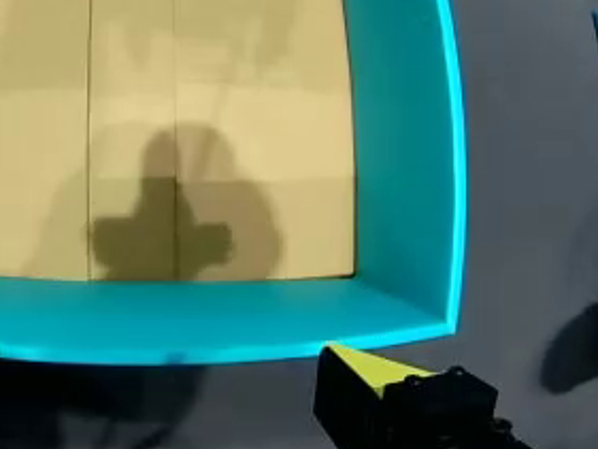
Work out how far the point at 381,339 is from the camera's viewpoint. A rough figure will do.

24 cm.

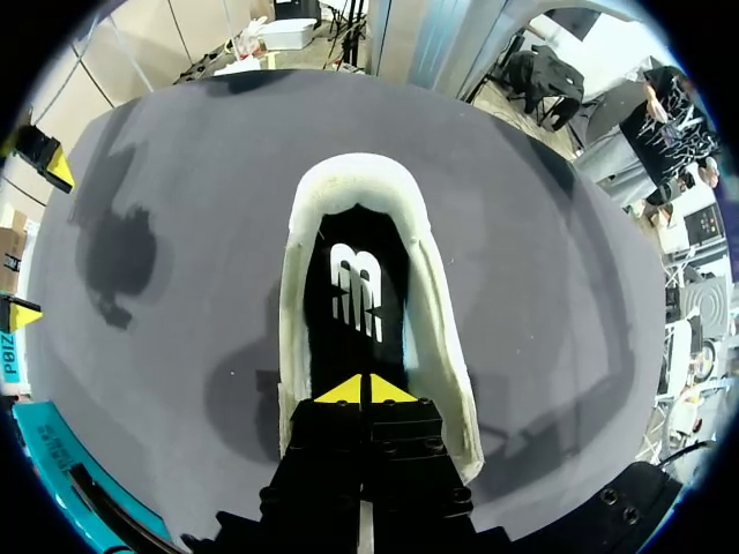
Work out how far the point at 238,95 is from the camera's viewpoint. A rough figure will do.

21 cm.

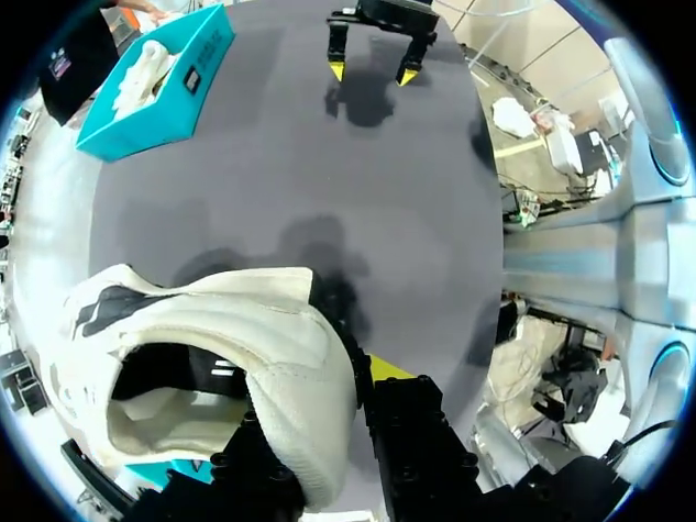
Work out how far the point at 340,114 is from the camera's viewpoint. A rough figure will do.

37 cm.

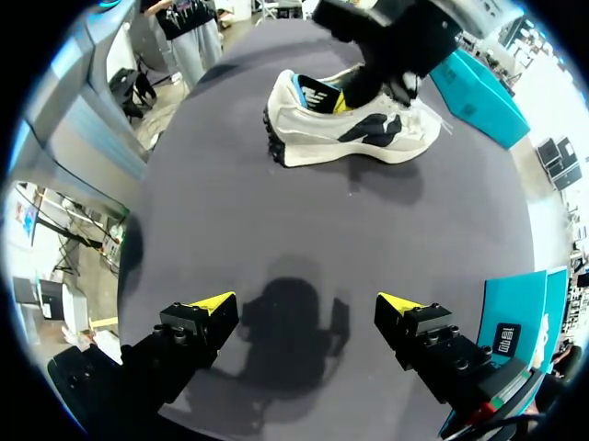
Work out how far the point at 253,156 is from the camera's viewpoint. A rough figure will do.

26 cm.

